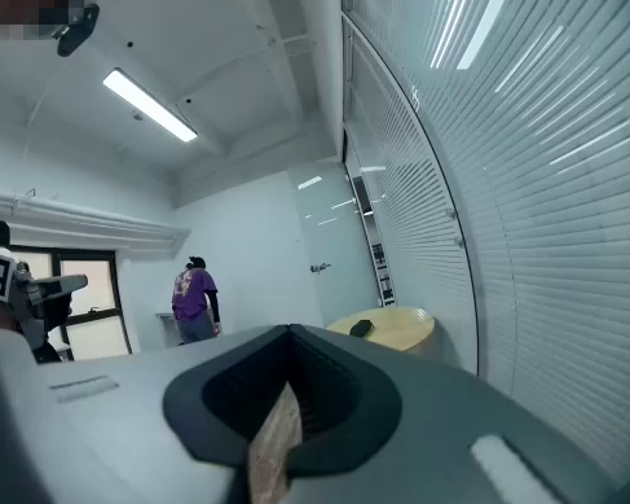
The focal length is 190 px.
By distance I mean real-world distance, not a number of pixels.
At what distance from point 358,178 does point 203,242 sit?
8.690 ft

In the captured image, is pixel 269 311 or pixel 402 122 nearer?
pixel 402 122

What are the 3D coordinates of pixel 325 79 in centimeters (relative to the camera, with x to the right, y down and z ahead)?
(16.0, -177.4, 160.0)

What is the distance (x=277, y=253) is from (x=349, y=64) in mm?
2314

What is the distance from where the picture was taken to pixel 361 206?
2684mm

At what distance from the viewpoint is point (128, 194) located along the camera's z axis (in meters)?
2.049

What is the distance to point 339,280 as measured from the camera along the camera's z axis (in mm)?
2344

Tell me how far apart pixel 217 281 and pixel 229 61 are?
2999 mm

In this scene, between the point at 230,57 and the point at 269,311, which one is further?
the point at 269,311

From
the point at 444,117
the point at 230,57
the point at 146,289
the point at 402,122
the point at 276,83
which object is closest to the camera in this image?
the point at 444,117

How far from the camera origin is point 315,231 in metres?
2.281

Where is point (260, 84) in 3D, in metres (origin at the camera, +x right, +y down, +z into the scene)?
(-0.646, -2.139, 1.922)

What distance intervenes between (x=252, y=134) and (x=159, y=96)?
1.650 metres

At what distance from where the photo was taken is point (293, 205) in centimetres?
271.6

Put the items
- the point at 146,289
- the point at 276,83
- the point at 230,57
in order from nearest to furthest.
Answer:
the point at 230,57 < the point at 276,83 < the point at 146,289

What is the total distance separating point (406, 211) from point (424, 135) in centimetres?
52.0

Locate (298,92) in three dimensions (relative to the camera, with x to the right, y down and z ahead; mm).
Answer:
(-182, -2248, 2247)

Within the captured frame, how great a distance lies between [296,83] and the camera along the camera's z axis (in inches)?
81.60

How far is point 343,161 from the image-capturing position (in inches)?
98.35

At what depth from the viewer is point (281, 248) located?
273.3 centimetres

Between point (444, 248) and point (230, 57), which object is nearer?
point (444, 248)

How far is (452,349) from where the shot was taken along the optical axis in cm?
84.9

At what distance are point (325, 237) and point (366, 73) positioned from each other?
1.708 metres
